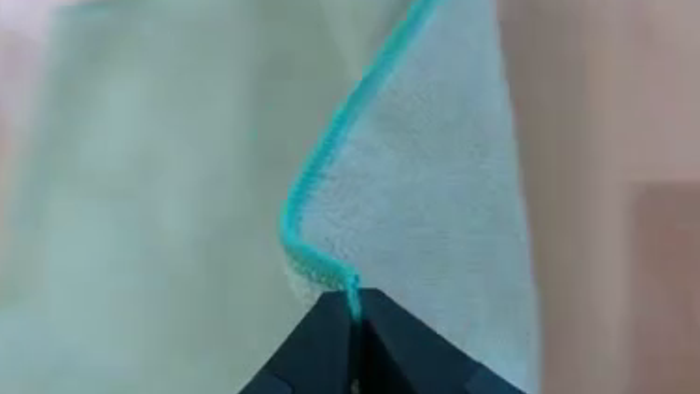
Input: Could you tell me how far apart point (56, 215) and point (669, 200) really are?
[1] 23.1 in
[2] 6.3 in
[3] 12.1 in
Output: 3
Input: What's the distance from my viewpoint to point (355, 68)?
[1] 5.6 in
[2] 22.2 in
[3] 11.1 in
Output: 3
Input: Which lies at the greater depth: point (75, 243) or point (504, 301)?
[1] point (75, 243)
[2] point (504, 301)
Output: 1
Input: How far away does point (518, 284) sit from the point where this was shot?
[1] 4.2 in
[2] 18.3 in
[3] 2.0 in
[4] 8.8 in
Output: 4
Input: What's the z-distance of point (56, 215) from the camera?
[1] 13.4 in
[2] 9.2 in
Output: 1
Input: Would point (669, 200) be more than 3.6 in from the camera in this shot?
[1] No
[2] Yes
Output: 2
